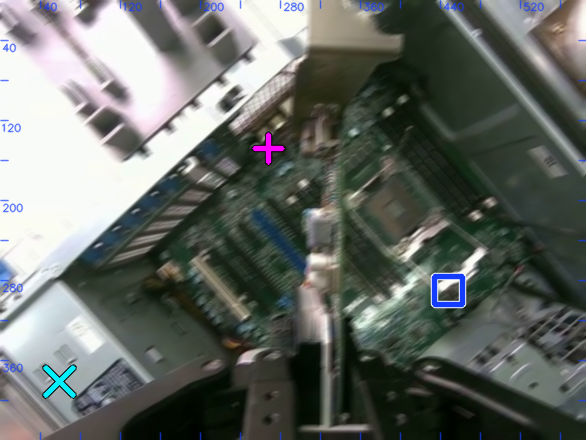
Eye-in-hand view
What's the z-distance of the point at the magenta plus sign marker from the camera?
About 39.0cm.
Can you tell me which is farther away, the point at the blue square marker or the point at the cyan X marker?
The point at the blue square marker.
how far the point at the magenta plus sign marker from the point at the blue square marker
About 24.5cm.
